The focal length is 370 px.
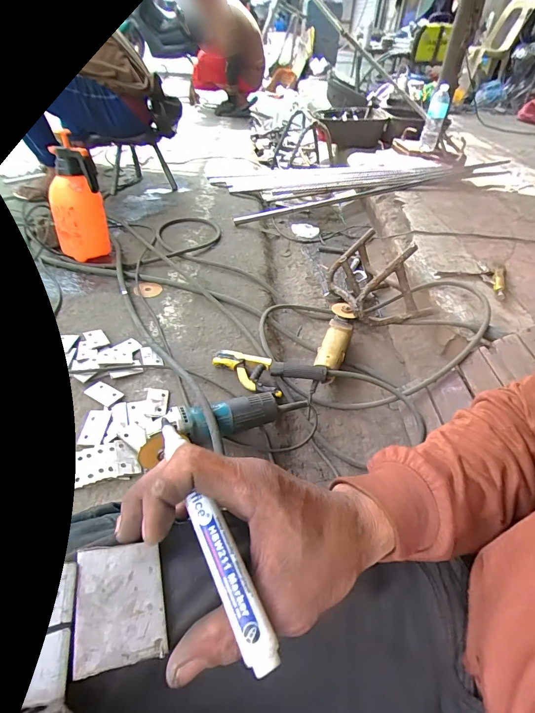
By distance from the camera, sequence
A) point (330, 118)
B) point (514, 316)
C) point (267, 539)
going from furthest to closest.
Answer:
1. point (330, 118)
2. point (514, 316)
3. point (267, 539)

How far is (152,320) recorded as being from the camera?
90.8 cm

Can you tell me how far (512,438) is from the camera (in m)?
0.277

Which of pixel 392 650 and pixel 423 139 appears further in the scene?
pixel 423 139

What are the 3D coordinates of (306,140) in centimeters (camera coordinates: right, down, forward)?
(25.7, -141.7, 240.8)

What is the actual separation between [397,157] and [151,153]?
1263 millimetres

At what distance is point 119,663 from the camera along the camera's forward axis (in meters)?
0.163

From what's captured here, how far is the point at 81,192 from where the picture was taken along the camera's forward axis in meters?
0.965

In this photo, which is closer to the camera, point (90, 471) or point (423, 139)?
point (90, 471)

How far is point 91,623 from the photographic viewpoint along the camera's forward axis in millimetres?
169

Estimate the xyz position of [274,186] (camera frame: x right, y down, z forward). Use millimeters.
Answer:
(29, -733, 1582)

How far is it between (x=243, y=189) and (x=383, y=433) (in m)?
1.316

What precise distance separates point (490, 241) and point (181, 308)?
104.6cm

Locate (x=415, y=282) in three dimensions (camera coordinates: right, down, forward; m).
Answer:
(0.453, -0.227, 1.121)

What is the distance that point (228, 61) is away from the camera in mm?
2262

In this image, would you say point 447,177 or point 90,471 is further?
point 447,177

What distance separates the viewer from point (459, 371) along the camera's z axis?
77.9cm

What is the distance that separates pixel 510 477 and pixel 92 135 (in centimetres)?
180.2

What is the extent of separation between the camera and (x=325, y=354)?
0.852 metres

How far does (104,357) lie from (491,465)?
72.4 cm

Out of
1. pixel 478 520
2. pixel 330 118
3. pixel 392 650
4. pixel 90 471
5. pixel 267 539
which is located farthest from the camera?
pixel 330 118

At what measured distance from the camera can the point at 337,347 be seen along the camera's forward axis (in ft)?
2.850

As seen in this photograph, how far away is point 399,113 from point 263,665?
8.228 ft
